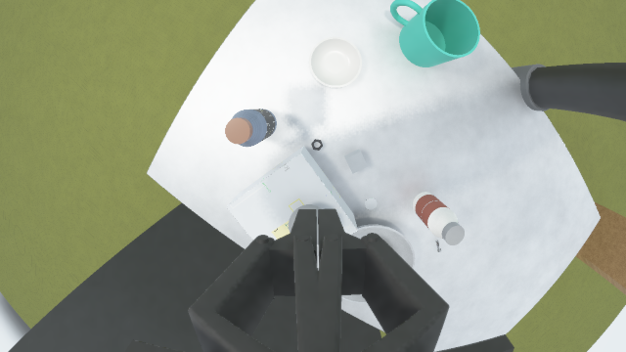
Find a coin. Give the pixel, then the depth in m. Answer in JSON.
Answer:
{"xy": [371, 203], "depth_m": 0.456}

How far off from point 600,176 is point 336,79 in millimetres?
2296

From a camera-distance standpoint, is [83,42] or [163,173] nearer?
[163,173]

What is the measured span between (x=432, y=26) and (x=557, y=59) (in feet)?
5.133

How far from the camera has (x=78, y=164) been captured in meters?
1.376

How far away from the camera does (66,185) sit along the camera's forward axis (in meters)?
1.417

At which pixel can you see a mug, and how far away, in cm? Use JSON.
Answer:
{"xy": [443, 29], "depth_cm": 36.7}

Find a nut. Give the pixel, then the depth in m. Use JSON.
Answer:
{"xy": [315, 148], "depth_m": 0.429}

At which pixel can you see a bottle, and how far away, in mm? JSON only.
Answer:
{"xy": [254, 126], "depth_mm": 321}

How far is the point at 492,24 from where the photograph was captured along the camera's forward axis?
1.113 m

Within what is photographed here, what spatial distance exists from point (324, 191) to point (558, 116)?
174.5 cm

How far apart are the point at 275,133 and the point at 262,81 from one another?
8.5cm

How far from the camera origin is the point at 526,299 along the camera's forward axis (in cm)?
51.3

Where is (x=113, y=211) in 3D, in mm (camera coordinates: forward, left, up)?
(1444, 1267, -227)

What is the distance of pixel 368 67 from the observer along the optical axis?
1.326 ft

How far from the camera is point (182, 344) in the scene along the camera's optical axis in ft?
1.590

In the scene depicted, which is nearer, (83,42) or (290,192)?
(290,192)

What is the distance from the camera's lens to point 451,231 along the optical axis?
13.01 inches

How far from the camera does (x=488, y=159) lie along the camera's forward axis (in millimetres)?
432

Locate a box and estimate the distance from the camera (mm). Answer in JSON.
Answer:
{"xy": [287, 196], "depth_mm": 388}

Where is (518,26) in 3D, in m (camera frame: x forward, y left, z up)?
(1.099, -1.158, 0.839)

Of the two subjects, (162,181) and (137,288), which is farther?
(137,288)
